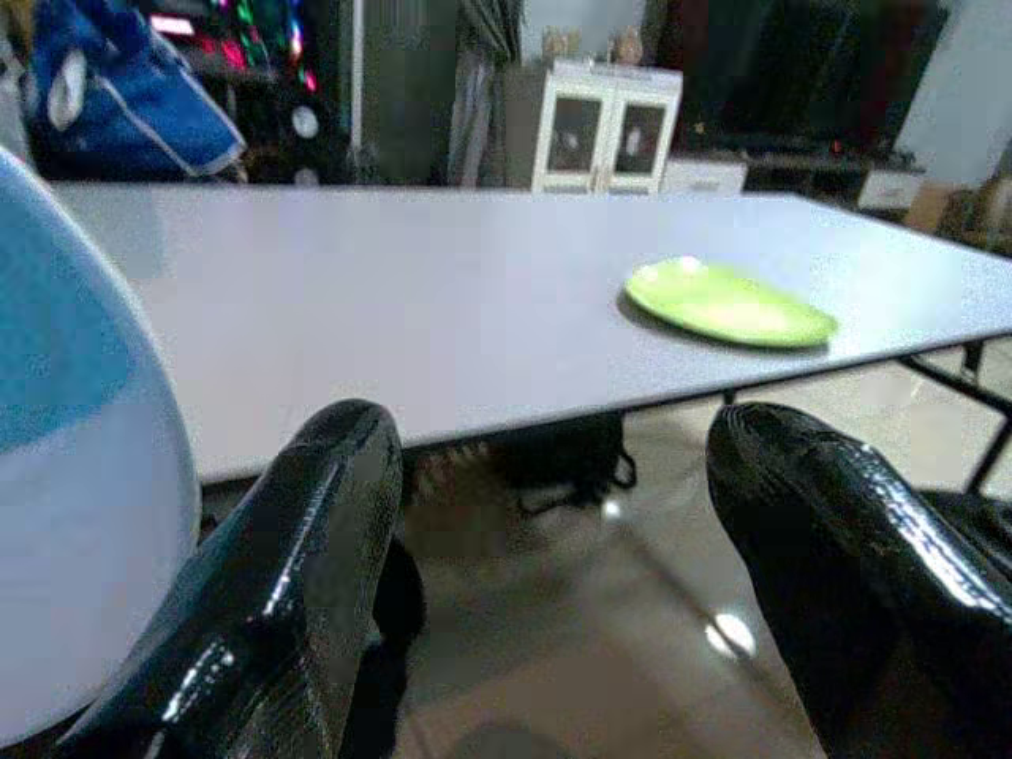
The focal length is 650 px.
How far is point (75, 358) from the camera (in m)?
0.14
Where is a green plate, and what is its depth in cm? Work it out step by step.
Location: (729, 302)
Edges: (631, 276), (834, 335)
Apparent size = √((834 - 631)² + (335 - 276)²) = 211 px
Actual size ≈ 20.1 cm
Distance from the camera = focal length × actual size / apparent size = 650 × 20.1 / 211 = 61.9 cm
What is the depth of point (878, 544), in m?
0.06
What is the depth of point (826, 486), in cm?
7.0
